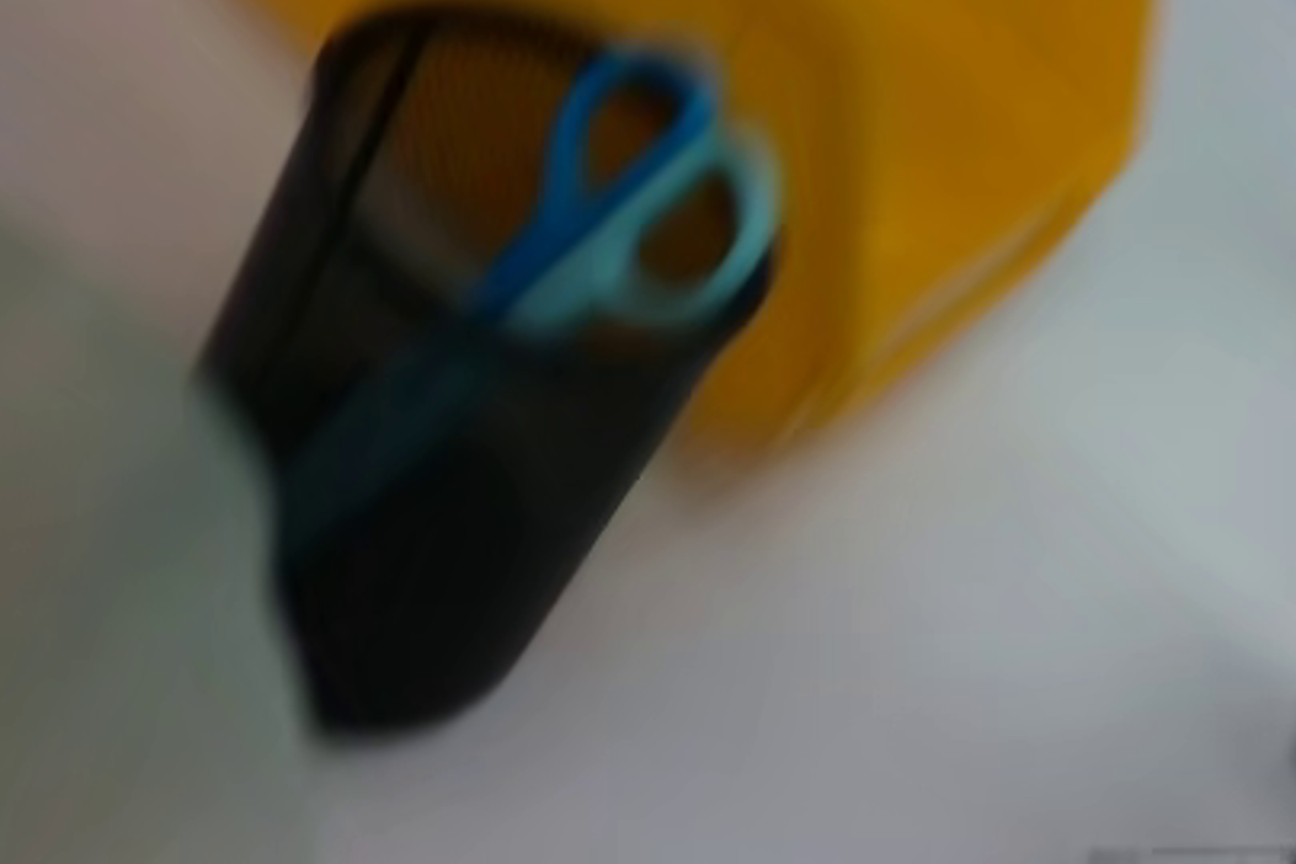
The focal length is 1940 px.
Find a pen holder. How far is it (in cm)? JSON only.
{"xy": [414, 606], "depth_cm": 33.6}
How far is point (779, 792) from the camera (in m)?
0.380
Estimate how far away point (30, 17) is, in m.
0.435
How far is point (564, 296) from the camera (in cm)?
30.2
